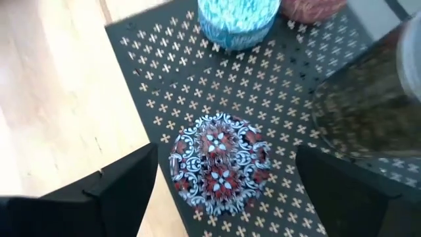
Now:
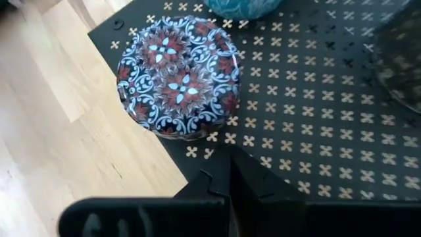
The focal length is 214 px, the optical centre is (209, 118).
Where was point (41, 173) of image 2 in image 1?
[27, 130]
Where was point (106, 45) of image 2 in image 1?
[117, 39]
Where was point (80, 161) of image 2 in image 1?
[66, 128]
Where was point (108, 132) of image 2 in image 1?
[97, 108]
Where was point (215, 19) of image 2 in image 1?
[207, 42]
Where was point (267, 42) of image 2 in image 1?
[241, 69]
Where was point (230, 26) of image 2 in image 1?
[218, 50]
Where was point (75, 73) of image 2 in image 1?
[80, 48]
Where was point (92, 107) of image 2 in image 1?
[88, 82]
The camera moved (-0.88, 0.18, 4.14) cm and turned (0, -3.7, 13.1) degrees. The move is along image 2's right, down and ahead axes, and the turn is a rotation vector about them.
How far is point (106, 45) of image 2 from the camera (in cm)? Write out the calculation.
Match in image 1: (117, 39)
Lens distortion: small
Corrected for the turn = (117, 39) rotated by (0, 3.7, -13.1) degrees = (118, 62)
Parallax in y = 62 - 45 = 17 px
Pixels from centre = 62 - 118 = -56 px
Depth = (focal length · move down - pixels from centre · move ahead) / parallax = (214 · 0.18 - (-56) · 4.14) / 17 = (38.52 - (-231.84)) / 17 = 270.36 / 17 = 15.9 cm
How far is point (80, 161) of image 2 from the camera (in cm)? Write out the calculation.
Match in image 1: (66, 128)
Lens distortion: small
Corrected for the turn = (66, 128) rotated by (0, 3.7, -13.1) degrees = (91, 157)
Parallax in x = 91 - 80 = 11 px
Pixels from centre = 91 - 209 = -118 px
Depth = (focal length · move right - pixels from centre · move ahead) / parallax = (214 · (-0.88) - (-118) · 4.14) / 11 = (-188.32 - (-488.52)) / 11 = 300.2 / 11 = 27.3 cm
